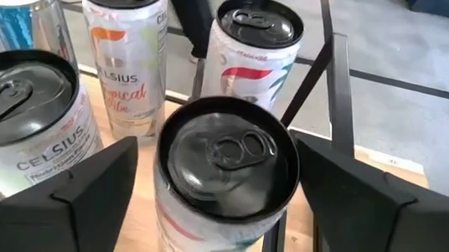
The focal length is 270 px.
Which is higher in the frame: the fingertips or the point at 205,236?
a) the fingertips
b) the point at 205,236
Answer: a)
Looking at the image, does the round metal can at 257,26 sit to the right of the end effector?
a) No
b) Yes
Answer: b)
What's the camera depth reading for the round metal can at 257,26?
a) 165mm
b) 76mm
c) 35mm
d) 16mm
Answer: a)
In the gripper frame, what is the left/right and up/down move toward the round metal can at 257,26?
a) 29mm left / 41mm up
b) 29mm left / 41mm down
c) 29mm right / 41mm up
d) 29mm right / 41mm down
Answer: c)
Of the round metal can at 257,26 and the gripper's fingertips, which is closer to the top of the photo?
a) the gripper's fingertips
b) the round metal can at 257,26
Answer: b)
